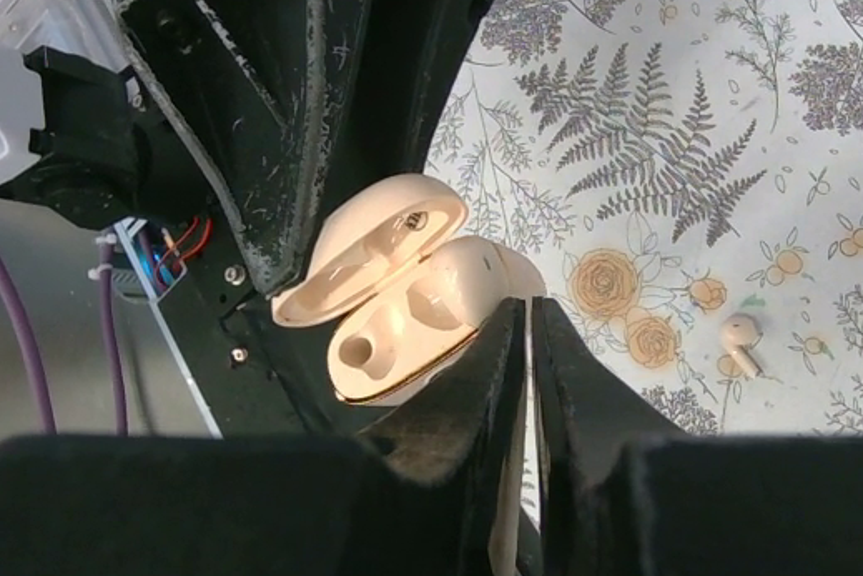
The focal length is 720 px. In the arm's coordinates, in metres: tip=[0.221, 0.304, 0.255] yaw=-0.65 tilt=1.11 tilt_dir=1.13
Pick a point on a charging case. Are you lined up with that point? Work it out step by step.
Charging case: pixel (414, 285)
Where the gripper would land if lowered vertically: (713, 341)
Error right in the image ≈ -0.028 m
Error up in the image ≈ 0.007 m
Image right, in the arm's axes = (cos(yaw), sin(yaw)) = (cos(-0.65), sin(-0.65)) = (0.796, -0.605)
Image up, in the arm's axes = (-sin(yaw), cos(yaw)) = (0.605, 0.796)
Move = error right × image right + error up × image up = -0.028 × (0.796, -0.605) + 0.007 × (0.605, 0.796) = (-0.018, 0.023) m
Goal = tip + move = (0.221, 0.304) + (-0.018, 0.023) = (0.203, 0.327) m
Distance to move = √((-0.018)² + 0.023²) = 0.029 m
Lined up (within 0.02 m)? 0.029 ≥ 0.02, so no
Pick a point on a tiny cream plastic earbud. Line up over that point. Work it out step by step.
Tiny cream plastic earbud: pixel (739, 330)
Where the gripper would land if lowered vertically: (713, 341)
Error right in the image ≈ 0.014 m
Error up in the image ≈ 0.005 m
Image right, in the arm's axes = (cos(yaw), sin(yaw)) = (cos(-0.65), sin(-0.65)) = (0.796, -0.605)
Image up, in the arm's axes = (-sin(yaw), cos(yaw)) = (0.605, 0.796)
Move = error right × image right + error up × image up = 0.014 × (0.796, -0.605) + 0.005 × (0.605, 0.796) = (0.014, -0.004) m
Goal = tip + move = (0.221, 0.304) + (0.014, -0.004) = (0.235, 0.300) m
Distance to move = √(0.014² + (-0.004)²) = 0.015 m
Already lined up (within 0.02 m)? 0.015 < 0.02, so yes
